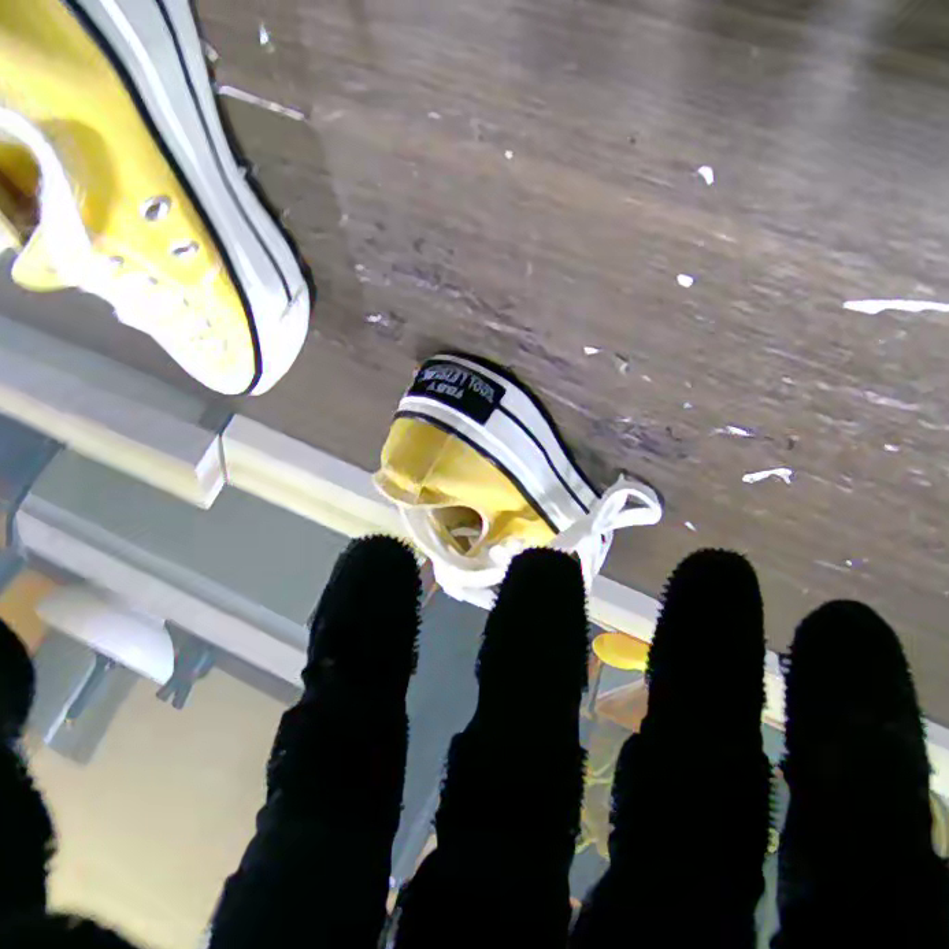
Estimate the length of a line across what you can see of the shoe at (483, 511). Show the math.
True span ≈ 9.2 cm
Edge pixels: (434, 573), (554, 425)
Span in pixels = √((554 - 434)² + (573 - 425)²) = 191 px
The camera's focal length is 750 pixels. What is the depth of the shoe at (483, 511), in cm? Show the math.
Distance from the camera = focal length · true span / span in pixels = 750 · 9.2 / 191 = 36.1 cm
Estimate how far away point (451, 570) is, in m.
0.366
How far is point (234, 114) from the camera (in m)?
0.236
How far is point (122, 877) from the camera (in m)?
0.589
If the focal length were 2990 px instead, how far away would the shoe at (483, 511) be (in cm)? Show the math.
Distance from the camera = focal length · true span / span in pixels = 2990 · 9.2 / 191 = 144.0 cm
